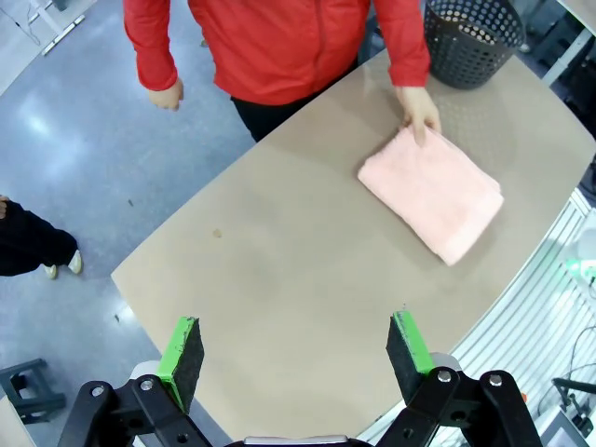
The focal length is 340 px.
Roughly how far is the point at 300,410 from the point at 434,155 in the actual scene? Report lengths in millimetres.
~573mm
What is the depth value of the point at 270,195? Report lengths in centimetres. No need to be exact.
~70cm
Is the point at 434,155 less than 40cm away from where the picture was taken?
No
